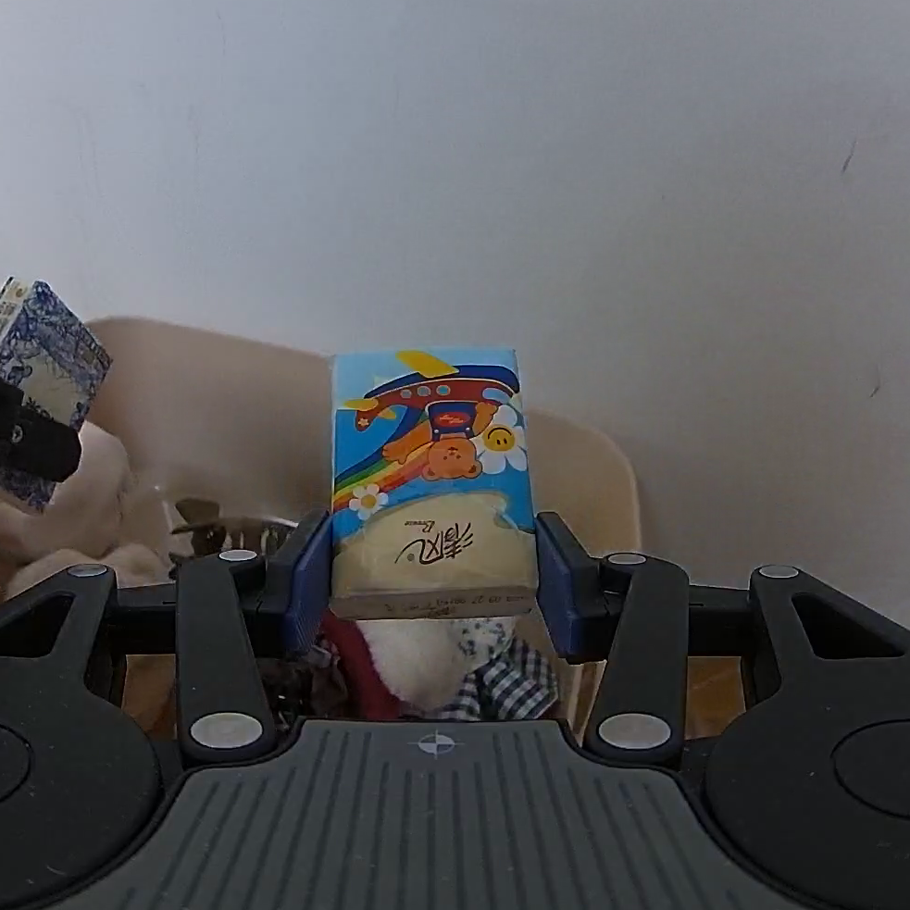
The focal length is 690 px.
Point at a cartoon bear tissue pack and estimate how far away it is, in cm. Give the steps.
Location: (431, 490)
Endpoints: (433, 349), (433, 616)
Apparent size = 616 - 349 = 267 px
True size ≈ 5.3 cm
Depth = focal length × true size / apparent size = 690 × 5.3 / 267 = 13.7 cm
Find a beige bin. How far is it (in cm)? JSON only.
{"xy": [226, 419], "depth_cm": 36.2}
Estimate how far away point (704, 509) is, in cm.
31.6
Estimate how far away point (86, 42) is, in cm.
30.9
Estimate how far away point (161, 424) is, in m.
0.37
